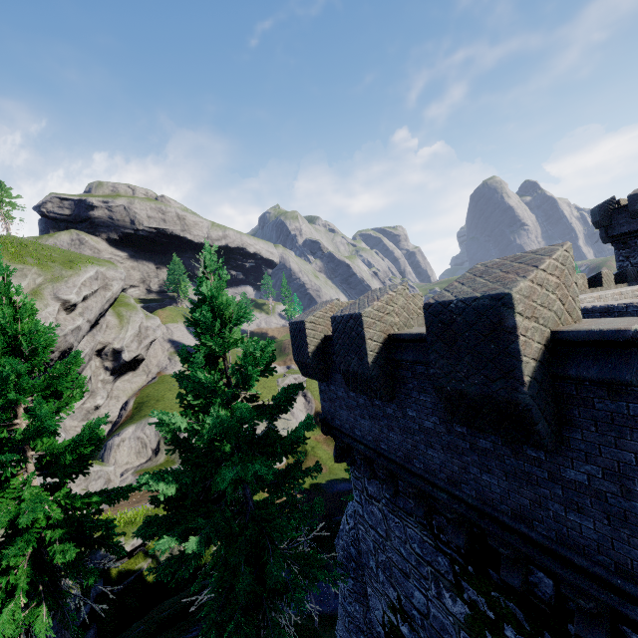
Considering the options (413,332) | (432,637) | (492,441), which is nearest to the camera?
(492,441)

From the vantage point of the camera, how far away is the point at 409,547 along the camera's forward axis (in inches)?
291

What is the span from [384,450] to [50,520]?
943 cm

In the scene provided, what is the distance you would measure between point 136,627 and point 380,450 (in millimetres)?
15020

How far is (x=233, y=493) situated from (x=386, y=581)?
15.4 feet

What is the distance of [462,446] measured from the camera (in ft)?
16.1

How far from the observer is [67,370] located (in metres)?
9.89

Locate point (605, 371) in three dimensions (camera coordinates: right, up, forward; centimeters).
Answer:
(276, -50, 307)

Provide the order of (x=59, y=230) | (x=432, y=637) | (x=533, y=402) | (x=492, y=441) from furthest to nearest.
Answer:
(x=59, y=230) > (x=432, y=637) > (x=492, y=441) > (x=533, y=402)

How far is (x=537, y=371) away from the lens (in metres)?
3.44

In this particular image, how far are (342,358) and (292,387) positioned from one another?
383cm

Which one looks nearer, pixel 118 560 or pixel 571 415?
pixel 571 415

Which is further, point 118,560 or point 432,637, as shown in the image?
point 118,560

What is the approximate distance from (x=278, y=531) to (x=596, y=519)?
711 cm

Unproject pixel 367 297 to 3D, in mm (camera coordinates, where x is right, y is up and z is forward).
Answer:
(1076, 477, 7102)

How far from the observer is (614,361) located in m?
3.05

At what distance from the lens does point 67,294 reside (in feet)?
109

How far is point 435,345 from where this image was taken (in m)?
4.43

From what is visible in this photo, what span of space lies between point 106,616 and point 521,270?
23.3 metres

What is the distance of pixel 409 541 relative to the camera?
24.1ft

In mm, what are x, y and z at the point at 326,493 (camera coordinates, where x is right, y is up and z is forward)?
(777, -18184, 33156)

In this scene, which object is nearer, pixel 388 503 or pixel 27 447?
pixel 388 503

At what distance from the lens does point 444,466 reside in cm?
531
